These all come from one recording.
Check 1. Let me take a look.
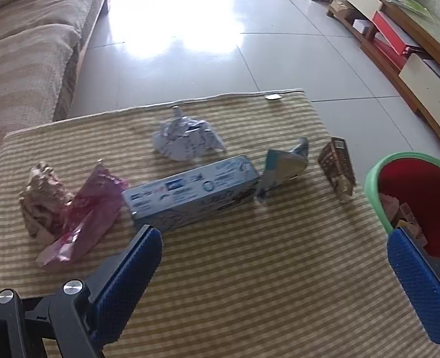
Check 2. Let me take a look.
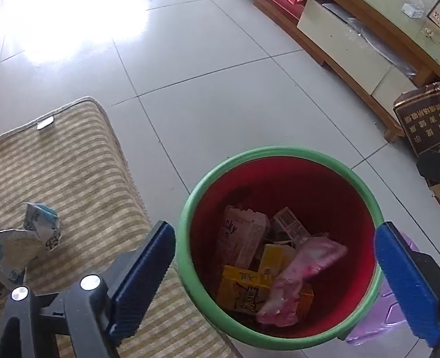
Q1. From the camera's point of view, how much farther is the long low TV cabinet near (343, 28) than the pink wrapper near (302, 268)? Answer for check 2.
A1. ~55.2 cm.

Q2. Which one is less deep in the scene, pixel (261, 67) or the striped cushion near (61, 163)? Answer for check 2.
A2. The striped cushion near (61, 163).

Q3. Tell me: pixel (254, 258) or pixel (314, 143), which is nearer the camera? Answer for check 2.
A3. Pixel (254, 258).

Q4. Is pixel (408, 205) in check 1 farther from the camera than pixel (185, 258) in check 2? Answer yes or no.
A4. Yes.

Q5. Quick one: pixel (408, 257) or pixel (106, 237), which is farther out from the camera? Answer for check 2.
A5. Pixel (106, 237).

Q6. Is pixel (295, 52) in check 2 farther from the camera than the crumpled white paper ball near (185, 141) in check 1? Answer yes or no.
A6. Yes.

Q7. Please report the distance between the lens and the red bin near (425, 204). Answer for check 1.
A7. ~48.3 cm.

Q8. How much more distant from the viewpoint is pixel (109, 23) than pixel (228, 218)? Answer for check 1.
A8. ~107.0 cm.

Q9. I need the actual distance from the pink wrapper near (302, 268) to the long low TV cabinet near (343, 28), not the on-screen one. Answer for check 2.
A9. ~96.6 cm.

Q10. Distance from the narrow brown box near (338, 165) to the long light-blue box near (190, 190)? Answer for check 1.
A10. ~17.9 cm.

